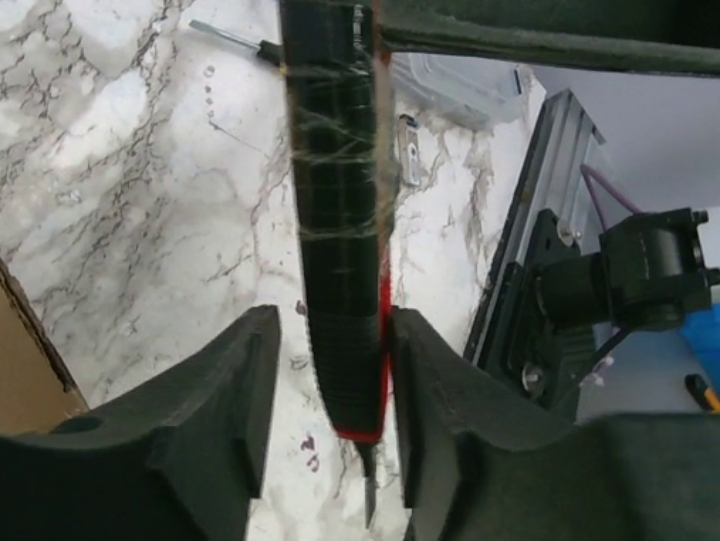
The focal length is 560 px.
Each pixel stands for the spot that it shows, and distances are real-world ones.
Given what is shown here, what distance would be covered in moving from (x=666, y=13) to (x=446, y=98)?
35.5 centimetres

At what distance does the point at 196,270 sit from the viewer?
0.302 metres

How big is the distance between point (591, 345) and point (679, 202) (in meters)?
0.324

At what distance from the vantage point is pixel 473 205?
1.630ft

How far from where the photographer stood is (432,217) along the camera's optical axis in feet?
1.483

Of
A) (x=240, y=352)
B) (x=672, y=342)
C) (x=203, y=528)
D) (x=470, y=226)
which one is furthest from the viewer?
(x=672, y=342)

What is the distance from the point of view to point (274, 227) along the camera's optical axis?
34.4 centimetres

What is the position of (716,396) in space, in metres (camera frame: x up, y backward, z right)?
(-0.172, -0.757, 0.485)

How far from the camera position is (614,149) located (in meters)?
0.721

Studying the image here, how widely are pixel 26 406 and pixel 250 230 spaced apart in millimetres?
171

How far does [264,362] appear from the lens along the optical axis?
0.136 m

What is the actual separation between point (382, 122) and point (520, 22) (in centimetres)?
3.9

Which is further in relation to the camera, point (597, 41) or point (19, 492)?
point (597, 41)

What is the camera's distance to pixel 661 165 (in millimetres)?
710

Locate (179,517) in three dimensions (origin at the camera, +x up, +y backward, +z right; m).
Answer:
(-0.035, -0.081, -0.026)

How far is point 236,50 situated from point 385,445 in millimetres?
273

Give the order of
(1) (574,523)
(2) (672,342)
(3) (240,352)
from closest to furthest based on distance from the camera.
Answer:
1. (1) (574,523)
2. (3) (240,352)
3. (2) (672,342)

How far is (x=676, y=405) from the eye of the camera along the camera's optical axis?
679mm

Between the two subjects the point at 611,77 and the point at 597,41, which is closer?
the point at 597,41

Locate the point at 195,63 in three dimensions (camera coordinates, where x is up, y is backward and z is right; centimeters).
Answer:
(12.6, -33.2, -10.0)

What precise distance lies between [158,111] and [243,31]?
0.317ft

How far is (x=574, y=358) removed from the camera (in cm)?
52.4

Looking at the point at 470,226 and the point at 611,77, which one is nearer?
the point at 470,226
